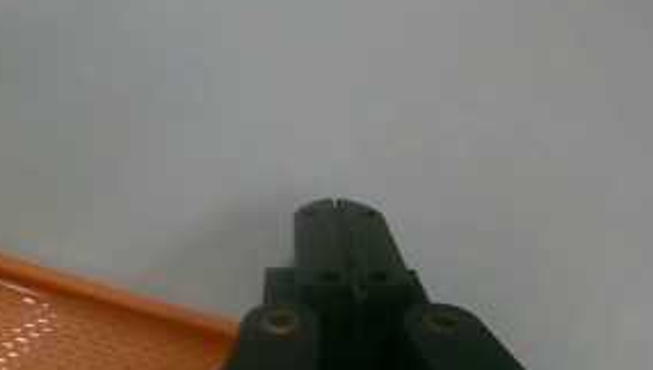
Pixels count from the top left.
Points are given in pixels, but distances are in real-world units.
[INFO] point (122,117) → point (12,199) length: 3.1 centimetres.
[INFO] less depth (point (569,33) vs point (409,231)): Point (409,231).
[INFO] point (122,117) vs point (297,46) nearer: Point (122,117).
[INFO] point (409,167) camera distance: 13.5 centimetres.
[INFO] which farther point (626,26) vs point (12,199): Point (626,26).
[INFO] point (297,46)–point (626,26) distance: 12.8 centimetres.
